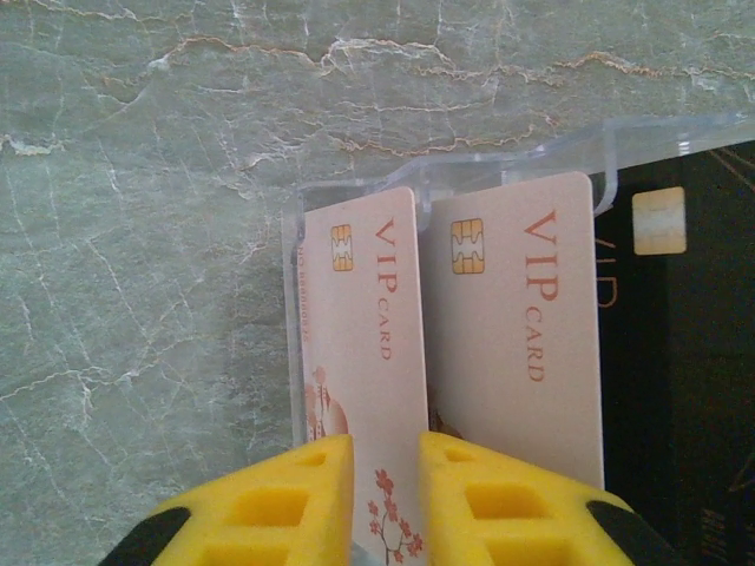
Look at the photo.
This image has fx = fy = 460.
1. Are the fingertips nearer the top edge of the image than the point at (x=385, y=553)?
Yes.
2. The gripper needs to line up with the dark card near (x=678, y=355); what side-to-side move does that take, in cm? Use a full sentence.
To be in line with the dark card near (x=678, y=355), the fingertips should slide 4.5cm to the right.
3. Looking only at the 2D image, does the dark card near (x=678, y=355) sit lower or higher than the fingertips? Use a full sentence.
The dark card near (x=678, y=355) is higher in the 2D image.
